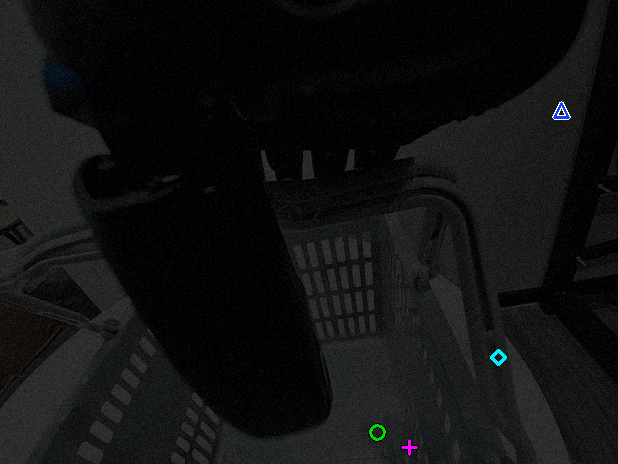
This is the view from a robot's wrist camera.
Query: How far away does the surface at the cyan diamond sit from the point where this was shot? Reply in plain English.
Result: Looking through the camera, the surface at the cyan diamond is about 10.8 centimetres away.
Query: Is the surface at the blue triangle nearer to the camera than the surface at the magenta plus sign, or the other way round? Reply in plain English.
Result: Comparing the surface at the magenta plus sign and the surface at the blue triangle, the smaller distance from the camera belongs to the surface at the magenta plus sign.
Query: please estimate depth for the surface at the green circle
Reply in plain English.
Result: The depth of the surface at the green circle is 31.1 centimetres.
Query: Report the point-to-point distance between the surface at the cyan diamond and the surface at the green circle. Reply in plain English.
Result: The distance from the surface at the cyan diamond to the surface at the green circle is 26.2 centimetres.
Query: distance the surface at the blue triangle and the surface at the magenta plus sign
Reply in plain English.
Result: The straight-line distance between the surface at the blue triangle and the surface at the magenta plus sign is 68.1 centimetres.
